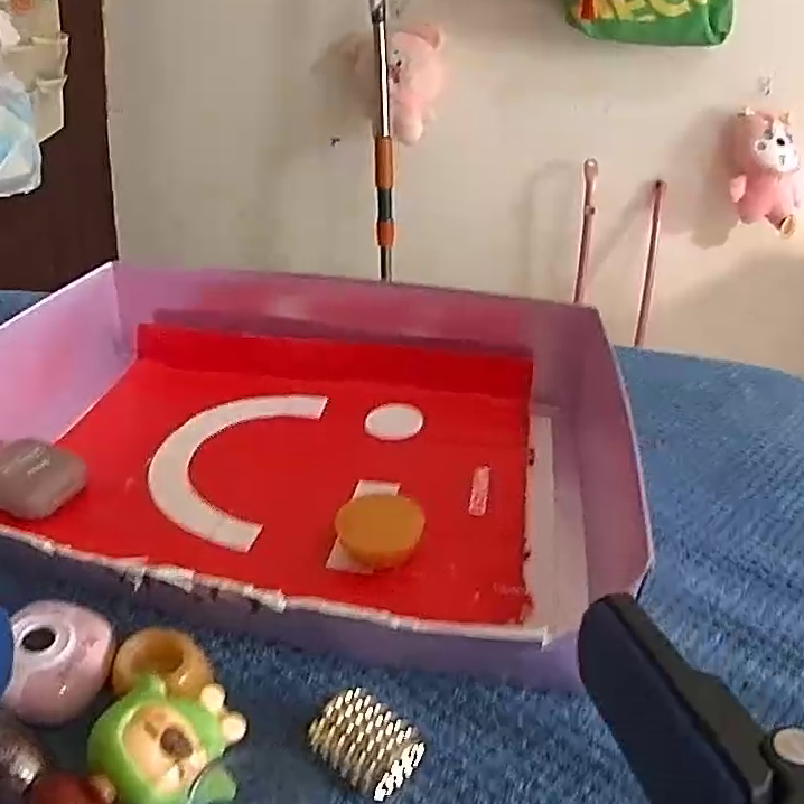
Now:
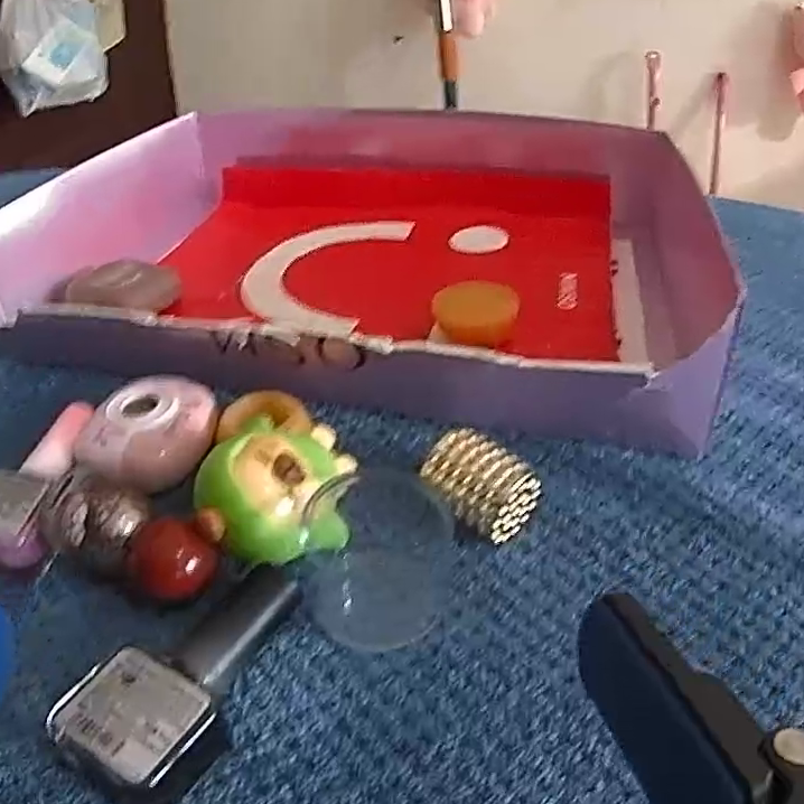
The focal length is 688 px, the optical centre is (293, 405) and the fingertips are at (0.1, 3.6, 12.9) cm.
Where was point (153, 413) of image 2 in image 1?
[51, 650]
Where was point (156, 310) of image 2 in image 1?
[58, 514]
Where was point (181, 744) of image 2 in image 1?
out of view
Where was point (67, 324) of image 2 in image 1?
out of view
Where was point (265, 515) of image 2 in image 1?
[153, 787]
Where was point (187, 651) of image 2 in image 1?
out of view
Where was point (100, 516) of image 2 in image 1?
[0, 760]
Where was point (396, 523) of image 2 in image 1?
[282, 780]
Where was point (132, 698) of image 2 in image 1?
out of view
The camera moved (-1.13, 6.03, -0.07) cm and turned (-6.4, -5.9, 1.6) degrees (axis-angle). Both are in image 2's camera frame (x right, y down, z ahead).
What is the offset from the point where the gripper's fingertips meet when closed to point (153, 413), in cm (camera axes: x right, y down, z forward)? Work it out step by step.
Match in image 1: (51, 650)
Lens distortion: too large to triangulate
Estimated depth ~ 23.8 cm
Right of the camera = (x - centre x) * depth / focal length = (153 - 293) * 23.8 / 688 = -4.8 cm
Down from the camera = (y - centre y) * depth / focal length = (413 - 405) * 23.8 / 688 = 0.3 cm
Offset = (right, down, depth) - fingertips = (-4.8, 0.3, 23.8) - (0.1, 3.6, 12.9) = (-4.9, -3.3, 10.9) cm
If I closed now, would that point be between the fingertips? no
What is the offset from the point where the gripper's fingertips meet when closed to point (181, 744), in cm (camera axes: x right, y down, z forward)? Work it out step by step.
Match in image 1: out of view, so can't triangulate
Estimated depth ~ 14.2 cm
Right of the camera ~ -2.5 cm
Down from the camera ~ 7.7 cm
Offset = (right, down, depth) - fingertips = (-2.5, 7.7, 14.2) - (0.1, 3.6, 12.9) = (-2.6, 4.1, 1.3) cm
If I closed now, would that point be between the fingertips? no
